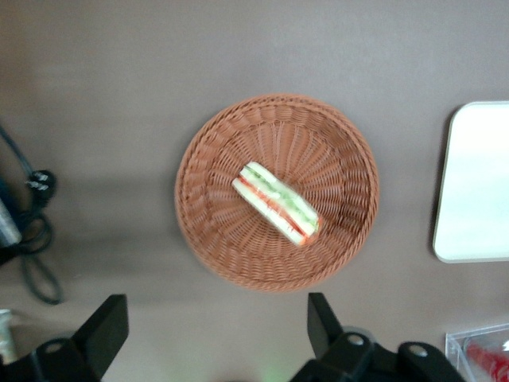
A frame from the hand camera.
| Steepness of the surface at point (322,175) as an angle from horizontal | 5 deg |
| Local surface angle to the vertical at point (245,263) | 27 deg |
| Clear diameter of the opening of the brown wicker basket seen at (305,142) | 273 mm |
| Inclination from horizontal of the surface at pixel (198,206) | 60 deg |
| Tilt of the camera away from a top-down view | 15 deg |
